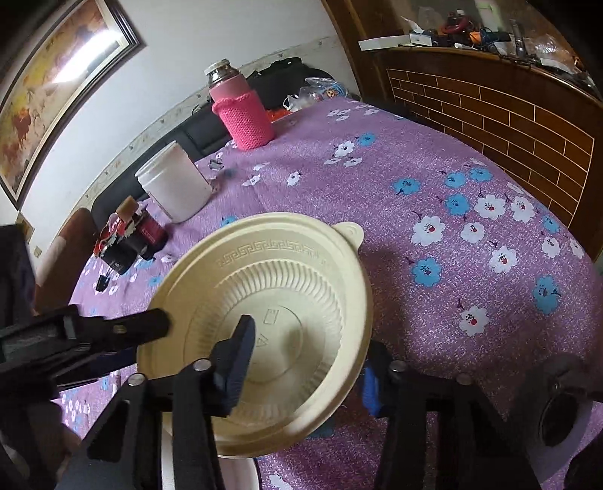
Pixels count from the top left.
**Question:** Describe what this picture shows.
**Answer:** Black robot grippers are at a table with a flowered cloth, where a cream plastic bowl sits in front among a few containers and other items.

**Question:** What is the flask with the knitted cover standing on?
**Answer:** The table with the cloth

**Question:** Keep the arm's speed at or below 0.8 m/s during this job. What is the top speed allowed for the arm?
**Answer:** The arm may move at up to 0.8 m/s.

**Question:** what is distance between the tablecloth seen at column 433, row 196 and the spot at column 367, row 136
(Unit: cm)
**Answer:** 14.1 centimeters

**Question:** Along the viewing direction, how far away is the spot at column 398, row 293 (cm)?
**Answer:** 13.3 centimeters

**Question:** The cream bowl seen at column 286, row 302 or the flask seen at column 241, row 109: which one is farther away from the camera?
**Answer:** the flask

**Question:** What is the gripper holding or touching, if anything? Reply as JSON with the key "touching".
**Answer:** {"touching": "cream plastic bowl"}

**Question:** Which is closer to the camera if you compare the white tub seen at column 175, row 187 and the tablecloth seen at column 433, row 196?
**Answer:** the tablecloth

